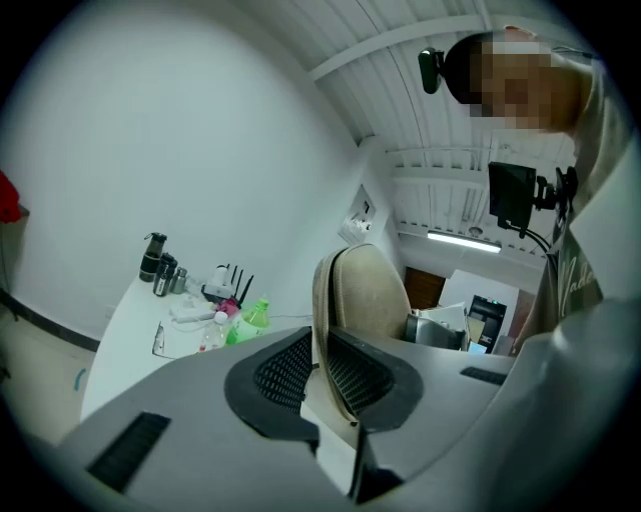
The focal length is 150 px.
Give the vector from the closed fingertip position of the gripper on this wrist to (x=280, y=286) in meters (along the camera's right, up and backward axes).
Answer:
(-0.336, -0.220, -1.162)

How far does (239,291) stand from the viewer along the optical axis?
40.32 inches

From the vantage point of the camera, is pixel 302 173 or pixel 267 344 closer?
pixel 267 344

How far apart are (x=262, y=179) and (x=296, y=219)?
0.417 m

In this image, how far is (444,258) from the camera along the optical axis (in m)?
2.860

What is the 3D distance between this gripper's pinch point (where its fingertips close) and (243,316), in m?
0.346

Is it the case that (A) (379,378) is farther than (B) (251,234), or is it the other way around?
(B) (251,234)

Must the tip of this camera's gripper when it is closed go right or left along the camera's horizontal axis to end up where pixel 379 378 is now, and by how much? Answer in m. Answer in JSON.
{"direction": "right", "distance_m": 0.021}

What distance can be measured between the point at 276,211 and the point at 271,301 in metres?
0.744

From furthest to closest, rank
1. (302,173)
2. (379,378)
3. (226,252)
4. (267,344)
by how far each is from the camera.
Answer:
1. (302,173)
2. (226,252)
3. (267,344)
4. (379,378)

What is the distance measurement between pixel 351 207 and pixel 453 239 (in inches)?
74.29

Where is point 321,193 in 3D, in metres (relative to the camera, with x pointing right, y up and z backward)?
(0.020, 0.571, -1.341)

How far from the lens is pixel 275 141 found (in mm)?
937

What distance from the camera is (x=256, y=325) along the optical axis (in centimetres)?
35.7

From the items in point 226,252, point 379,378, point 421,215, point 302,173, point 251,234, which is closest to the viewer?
point 379,378

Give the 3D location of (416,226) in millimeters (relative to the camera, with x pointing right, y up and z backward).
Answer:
(2128, 626, -2954)

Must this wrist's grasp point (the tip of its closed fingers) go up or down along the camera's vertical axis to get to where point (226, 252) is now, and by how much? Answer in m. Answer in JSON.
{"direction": "up", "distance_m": 0.070}

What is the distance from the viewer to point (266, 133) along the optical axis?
871 mm

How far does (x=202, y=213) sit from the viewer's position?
76.3 centimetres

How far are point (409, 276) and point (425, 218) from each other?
284.6 centimetres

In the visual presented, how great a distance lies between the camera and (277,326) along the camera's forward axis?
3.740 ft

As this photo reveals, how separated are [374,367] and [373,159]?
1.911m

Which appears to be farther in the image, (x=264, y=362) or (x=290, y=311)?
(x=290, y=311)

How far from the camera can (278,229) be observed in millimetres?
1150

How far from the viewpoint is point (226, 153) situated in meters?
0.751

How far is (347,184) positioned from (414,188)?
1.365 meters

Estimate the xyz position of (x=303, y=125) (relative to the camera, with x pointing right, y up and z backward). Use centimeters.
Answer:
(-12.5, 109.0, -103.7)
